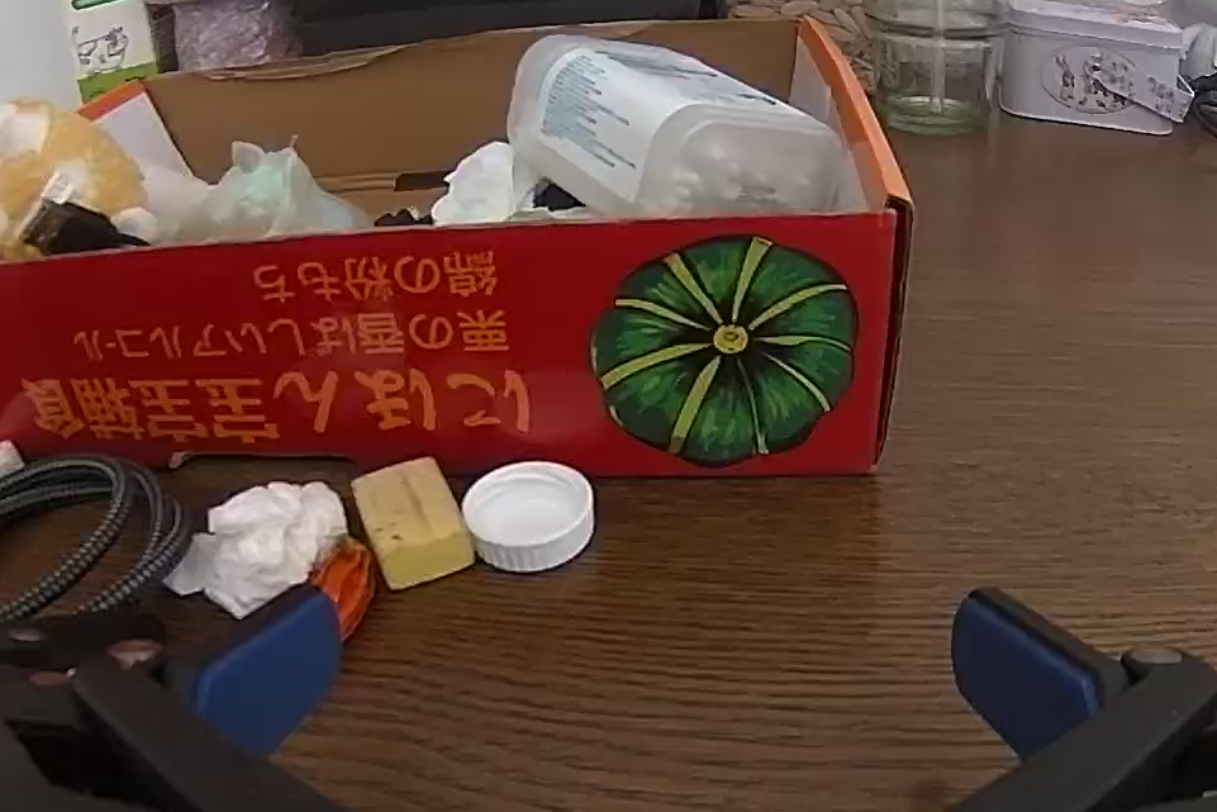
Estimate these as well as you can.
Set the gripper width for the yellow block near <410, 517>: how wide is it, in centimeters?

About 2.2 centimeters.

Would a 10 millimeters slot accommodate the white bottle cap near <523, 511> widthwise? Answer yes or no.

No.

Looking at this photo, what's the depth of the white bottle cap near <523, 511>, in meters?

About 0.210 meters.

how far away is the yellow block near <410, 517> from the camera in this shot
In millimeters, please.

About 206 millimeters.

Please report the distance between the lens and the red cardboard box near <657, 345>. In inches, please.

About 8.2 inches.

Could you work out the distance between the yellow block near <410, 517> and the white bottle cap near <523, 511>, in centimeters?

About 2.6 centimeters.

